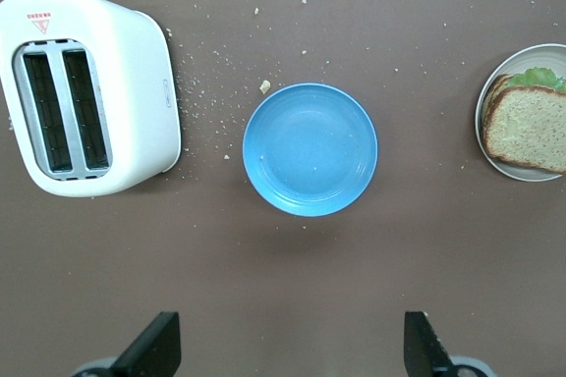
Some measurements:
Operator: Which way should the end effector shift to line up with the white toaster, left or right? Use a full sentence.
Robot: Relative to my fingers, the white toaster is on my left.
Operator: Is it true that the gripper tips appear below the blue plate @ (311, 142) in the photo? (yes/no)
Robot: Yes.
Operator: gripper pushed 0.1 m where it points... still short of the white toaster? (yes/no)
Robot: Yes
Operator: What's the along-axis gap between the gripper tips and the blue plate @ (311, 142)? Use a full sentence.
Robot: Counting only the direction the gripper points, the blue plate is ahead of the jaw tips by 0.418 m.
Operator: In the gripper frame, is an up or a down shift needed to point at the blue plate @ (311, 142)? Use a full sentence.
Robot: For pointing at the blue plate @ (311, 142), the required vertical shift in the gripper's own frame is up.
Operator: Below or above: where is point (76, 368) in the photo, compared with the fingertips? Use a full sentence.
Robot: In the photo, point (76, 368) is below the fingertips.
